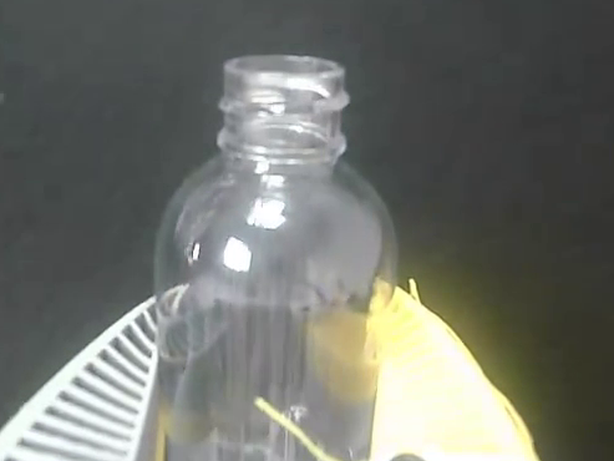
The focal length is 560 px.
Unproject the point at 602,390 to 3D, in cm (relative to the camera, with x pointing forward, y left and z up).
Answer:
(26.7, -13.6, -7.4)

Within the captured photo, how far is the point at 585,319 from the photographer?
10.93 inches

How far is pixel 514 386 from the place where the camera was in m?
0.27

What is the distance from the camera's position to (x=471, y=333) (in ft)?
0.91

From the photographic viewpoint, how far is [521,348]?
27.5 centimetres

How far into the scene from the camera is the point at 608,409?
26.3cm

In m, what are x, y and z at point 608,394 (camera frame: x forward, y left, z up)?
(0.266, -0.138, -0.075)

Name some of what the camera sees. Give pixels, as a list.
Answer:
- clear bottle (277, 261)

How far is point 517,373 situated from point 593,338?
0.04 metres

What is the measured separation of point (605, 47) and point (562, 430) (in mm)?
200

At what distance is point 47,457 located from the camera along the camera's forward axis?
82 millimetres

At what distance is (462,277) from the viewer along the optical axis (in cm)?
28.6

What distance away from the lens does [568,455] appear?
25.8 centimetres
